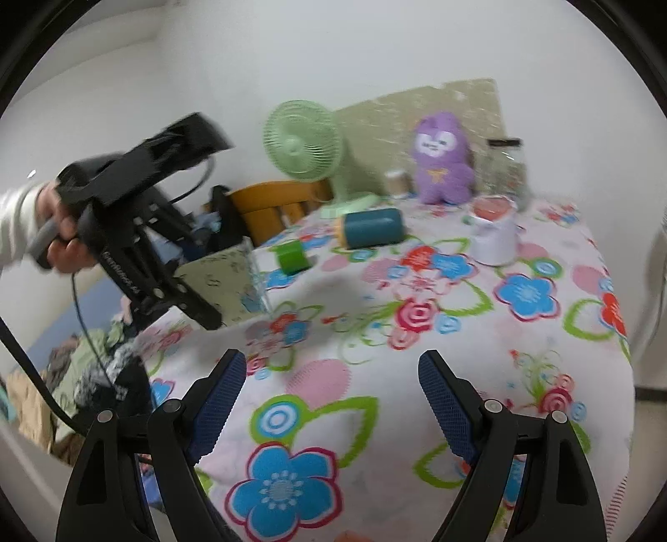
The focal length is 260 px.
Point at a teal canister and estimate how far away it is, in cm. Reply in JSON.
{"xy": [378, 226], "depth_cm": 39.3}
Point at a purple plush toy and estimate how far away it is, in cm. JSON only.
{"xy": [443, 177], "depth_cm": 46.5}
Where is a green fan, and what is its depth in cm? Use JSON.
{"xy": [304, 144], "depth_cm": 50.9}
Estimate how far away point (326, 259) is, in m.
0.433
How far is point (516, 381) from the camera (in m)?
0.146
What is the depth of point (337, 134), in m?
0.491
